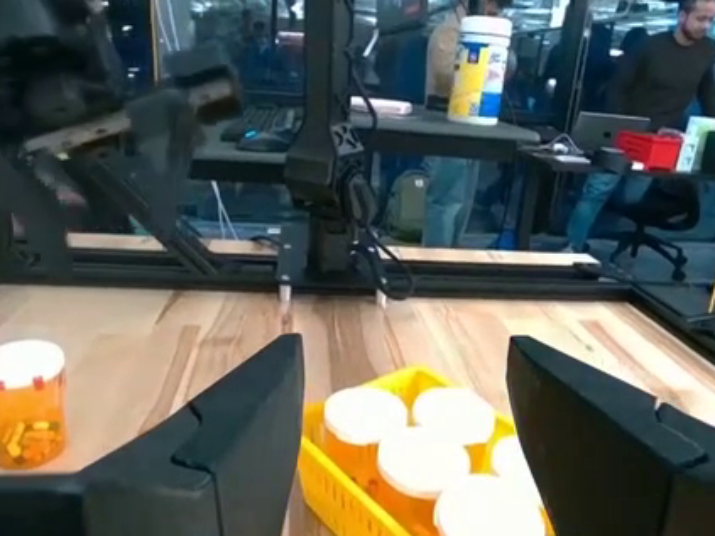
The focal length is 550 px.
(1) how far away is the spot at (377, 305) from the camera in this shot
Round it.
Solution: Maybe 60 cm.
(2) How far off is the spot at (518, 420) from whoever took this picture? Round it.
Solution: Close to 10 cm.
(3) Can you tell how far the spot at (634, 122) is from the camera? Round it.
Solution: Somewhere near 231 cm.
(4) I need to know: is the spot at (562, 48) over 800 cm from the camera? Yes or no?
Solution: No
